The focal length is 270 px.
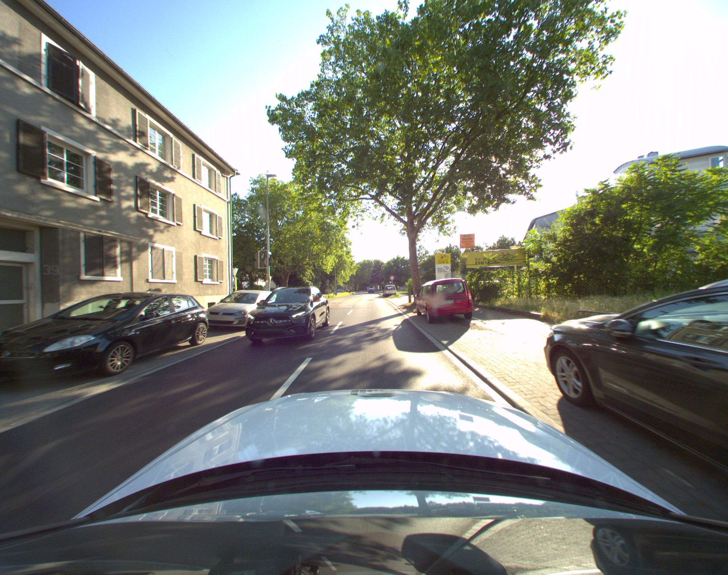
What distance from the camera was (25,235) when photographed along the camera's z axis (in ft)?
26.5

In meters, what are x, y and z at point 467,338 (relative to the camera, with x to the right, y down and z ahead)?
(2.59, 1.37, 7.15)

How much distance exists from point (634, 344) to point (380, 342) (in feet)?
17.3

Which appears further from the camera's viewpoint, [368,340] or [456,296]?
[456,296]

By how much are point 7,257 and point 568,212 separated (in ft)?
74.4

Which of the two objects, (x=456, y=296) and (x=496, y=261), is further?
(x=496, y=261)

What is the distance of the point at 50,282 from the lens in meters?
8.35

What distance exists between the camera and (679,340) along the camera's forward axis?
2021 millimetres

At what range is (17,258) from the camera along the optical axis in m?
7.68

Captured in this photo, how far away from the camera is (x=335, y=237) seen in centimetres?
4242

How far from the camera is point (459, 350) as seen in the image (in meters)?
5.98

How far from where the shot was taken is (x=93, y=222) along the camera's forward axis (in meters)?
9.61

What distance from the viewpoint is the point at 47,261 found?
27.2 ft

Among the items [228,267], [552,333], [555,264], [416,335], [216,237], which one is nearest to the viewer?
[552,333]

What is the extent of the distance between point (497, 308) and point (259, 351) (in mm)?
10528

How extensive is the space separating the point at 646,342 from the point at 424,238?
68.6ft

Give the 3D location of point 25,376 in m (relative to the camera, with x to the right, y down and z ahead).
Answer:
(-5.30, 1.37, 4.19)

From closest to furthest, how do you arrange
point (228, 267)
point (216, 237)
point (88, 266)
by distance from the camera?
point (88, 266), point (216, 237), point (228, 267)

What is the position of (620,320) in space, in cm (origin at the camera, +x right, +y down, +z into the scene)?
(243, 33, 264)

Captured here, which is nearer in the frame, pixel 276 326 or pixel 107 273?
pixel 276 326

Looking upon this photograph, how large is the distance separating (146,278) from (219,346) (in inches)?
276

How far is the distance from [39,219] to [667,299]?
13.4 m

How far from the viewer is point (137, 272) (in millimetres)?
11316
